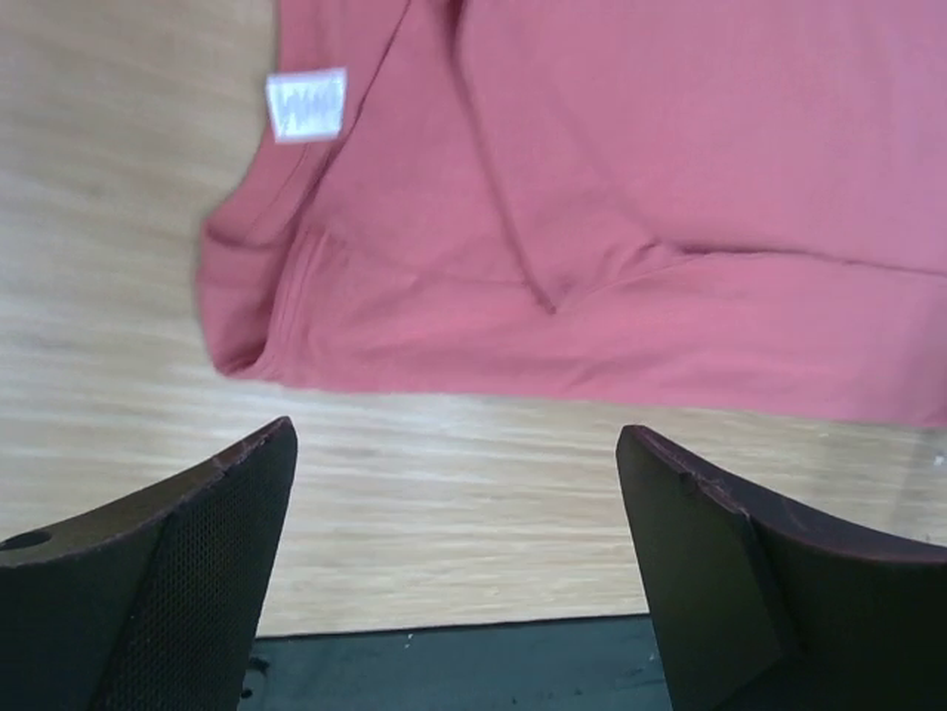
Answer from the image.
Where is the white label located with respect to the camera? Answer as x, y, z in centimeters, with axes x right, y down, z forward. -> (-7.5, -11.5, 25.9)
